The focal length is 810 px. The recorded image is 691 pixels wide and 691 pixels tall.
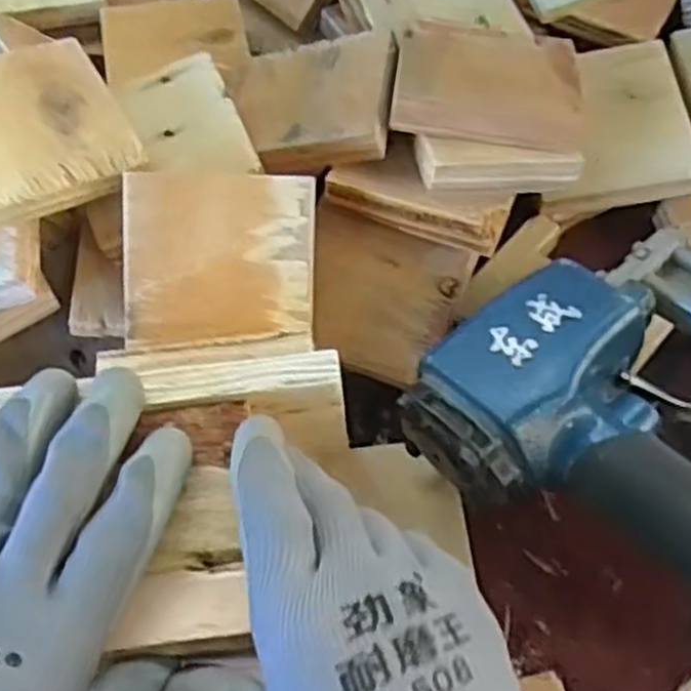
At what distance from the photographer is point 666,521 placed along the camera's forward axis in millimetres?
308

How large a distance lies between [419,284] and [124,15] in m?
0.255

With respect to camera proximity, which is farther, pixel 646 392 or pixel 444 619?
pixel 646 392

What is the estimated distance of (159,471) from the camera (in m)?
0.293

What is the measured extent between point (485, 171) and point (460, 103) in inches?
1.36

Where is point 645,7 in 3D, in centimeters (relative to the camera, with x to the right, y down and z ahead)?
(17.3, -19.5, 46.0)

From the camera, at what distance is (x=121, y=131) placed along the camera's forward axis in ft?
1.196

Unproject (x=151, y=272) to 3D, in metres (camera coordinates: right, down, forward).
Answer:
(-0.086, -0.032, 0.352)

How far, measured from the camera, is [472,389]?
1.083 ft

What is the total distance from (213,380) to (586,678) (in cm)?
20.3

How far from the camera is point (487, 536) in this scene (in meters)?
0.380

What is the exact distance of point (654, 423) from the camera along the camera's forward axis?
33.5cm

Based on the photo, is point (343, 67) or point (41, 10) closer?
point (343, 67)

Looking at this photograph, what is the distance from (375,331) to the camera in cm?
39.0

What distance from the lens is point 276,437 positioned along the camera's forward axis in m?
0.305

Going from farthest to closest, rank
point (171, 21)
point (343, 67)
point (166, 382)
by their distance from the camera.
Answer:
point (171, 21)
point (343, 67)
point (166, 382)

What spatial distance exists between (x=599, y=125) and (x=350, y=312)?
0.176 m

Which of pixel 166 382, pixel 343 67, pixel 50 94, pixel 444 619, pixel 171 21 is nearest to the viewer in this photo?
pixel 444 619

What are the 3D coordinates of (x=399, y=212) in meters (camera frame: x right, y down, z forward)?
(0.026, -0.064, 0.387)

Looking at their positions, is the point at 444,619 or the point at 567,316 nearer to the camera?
the point at 444,619

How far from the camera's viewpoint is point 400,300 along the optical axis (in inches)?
15.55

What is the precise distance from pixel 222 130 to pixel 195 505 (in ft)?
0.581
